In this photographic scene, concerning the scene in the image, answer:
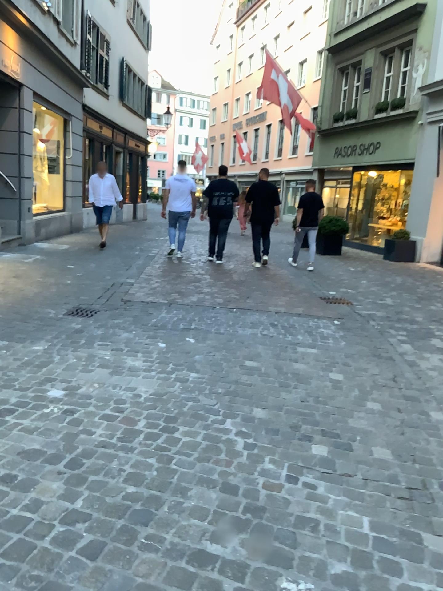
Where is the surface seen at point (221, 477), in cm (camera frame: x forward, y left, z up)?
(217, 0, -83)

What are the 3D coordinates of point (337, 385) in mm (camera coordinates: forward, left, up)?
(3438, -808, -671)

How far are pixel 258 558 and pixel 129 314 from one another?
3.32 meters

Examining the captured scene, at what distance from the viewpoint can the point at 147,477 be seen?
2.12 metres

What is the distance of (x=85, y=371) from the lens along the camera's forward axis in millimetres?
3281

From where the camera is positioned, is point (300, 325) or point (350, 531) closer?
point (350, 531)

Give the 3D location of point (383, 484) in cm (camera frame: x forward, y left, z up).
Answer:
(226, -74, -89)

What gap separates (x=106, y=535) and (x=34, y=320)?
2.99 m

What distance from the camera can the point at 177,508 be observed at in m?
1.94

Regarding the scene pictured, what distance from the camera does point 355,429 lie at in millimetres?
2785

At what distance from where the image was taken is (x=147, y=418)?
267 cm

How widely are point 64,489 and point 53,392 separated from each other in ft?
3.30

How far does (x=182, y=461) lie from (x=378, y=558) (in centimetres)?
91

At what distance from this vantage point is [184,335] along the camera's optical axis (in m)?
4.27

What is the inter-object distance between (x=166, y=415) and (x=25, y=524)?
40.4 inches

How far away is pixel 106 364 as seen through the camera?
3432 millimetres

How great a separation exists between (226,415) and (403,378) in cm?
166

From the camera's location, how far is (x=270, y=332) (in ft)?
15.0

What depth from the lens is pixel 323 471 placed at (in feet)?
7.58
